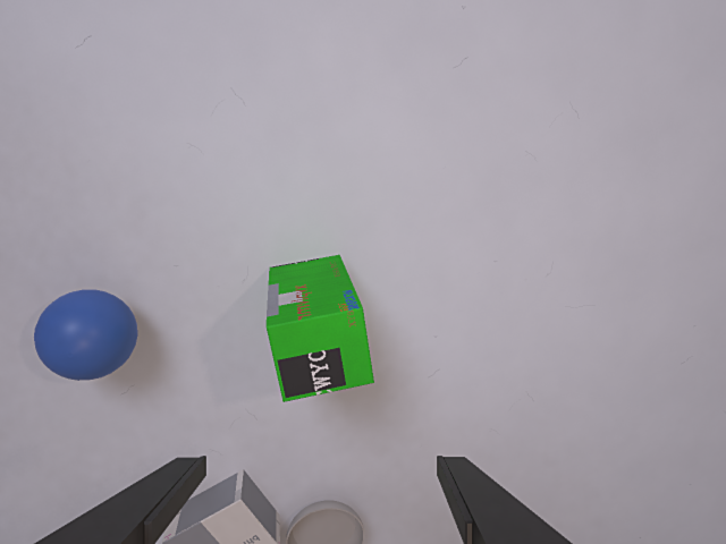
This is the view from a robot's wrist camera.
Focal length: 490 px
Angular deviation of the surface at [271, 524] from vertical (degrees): 0
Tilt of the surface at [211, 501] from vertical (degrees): 0
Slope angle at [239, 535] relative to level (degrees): 0
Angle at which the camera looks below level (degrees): 70
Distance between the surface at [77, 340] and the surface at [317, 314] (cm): 14.4
